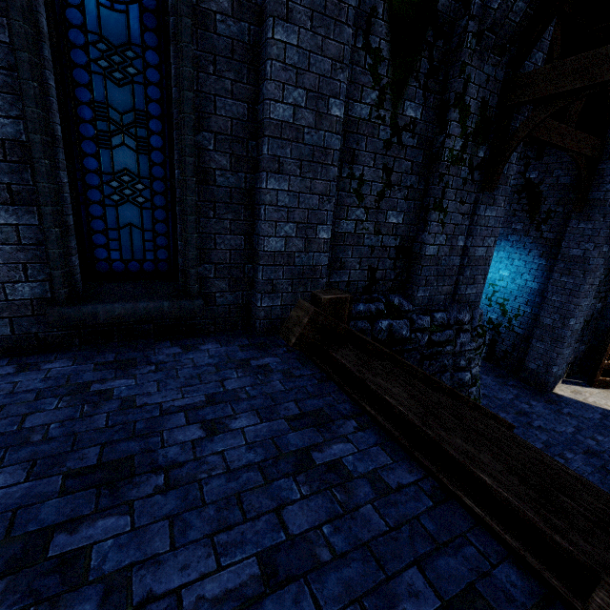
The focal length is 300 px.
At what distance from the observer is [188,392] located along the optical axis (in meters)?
2.84

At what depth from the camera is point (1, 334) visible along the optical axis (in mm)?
3158

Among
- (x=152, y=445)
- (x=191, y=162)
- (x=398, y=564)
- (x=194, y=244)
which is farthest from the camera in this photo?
(x=194, y=244)

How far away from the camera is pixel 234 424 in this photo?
247cm

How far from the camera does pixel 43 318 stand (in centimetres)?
328

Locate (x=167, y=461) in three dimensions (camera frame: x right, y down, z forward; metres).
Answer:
(-0.93, 1.06, 2.07)

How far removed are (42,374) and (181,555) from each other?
2.42m

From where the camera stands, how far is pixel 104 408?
2.53 m

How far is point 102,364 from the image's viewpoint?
10.4 ft

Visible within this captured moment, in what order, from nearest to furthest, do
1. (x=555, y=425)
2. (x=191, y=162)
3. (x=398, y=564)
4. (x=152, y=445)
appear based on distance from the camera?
(x=398, y=564)
(x=152, y=445)
(x=191, y=162)
(x=555, y=425)

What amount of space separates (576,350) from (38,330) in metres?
13.7

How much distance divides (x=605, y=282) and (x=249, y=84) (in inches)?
467

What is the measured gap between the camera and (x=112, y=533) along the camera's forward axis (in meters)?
1.60

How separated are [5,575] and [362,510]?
1779 mm

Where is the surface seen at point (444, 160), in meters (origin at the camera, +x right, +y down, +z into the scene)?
(2.19, -2.26, 4.78)

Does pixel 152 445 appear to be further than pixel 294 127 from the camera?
No

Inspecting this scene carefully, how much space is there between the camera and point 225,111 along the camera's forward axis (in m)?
3.47

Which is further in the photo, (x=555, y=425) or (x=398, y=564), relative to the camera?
(x=555, y=425)

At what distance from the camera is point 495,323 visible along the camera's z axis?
425 inches

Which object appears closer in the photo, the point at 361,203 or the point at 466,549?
the point at 466,549

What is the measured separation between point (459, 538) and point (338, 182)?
4.08 meters

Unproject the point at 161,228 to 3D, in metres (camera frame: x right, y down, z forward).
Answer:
(-1.85, -0.99, 3.93)

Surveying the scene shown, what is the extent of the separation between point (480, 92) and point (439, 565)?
19.4 ft
